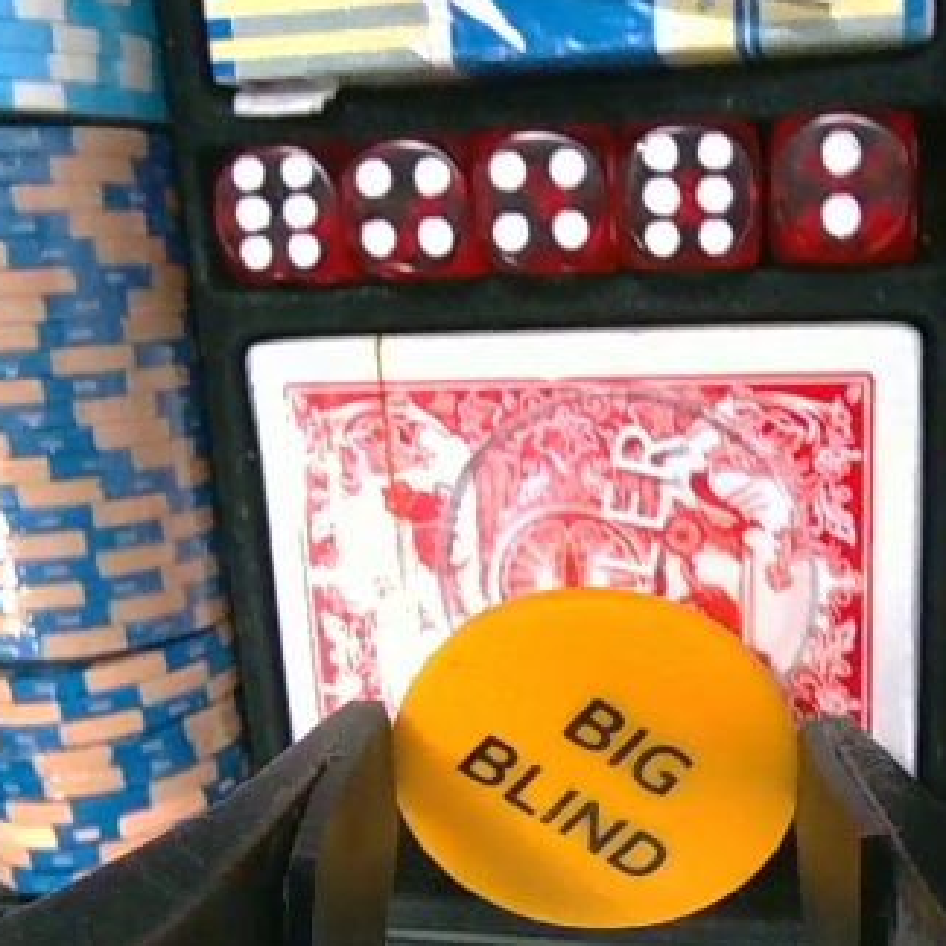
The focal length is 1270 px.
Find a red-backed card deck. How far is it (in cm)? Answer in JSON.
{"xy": [664, 459], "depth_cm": 16.5}
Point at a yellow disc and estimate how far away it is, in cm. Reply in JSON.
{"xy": [594, 734], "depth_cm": 14.8}
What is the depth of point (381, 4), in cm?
15.4
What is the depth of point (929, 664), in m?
0.17
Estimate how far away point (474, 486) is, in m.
0.17
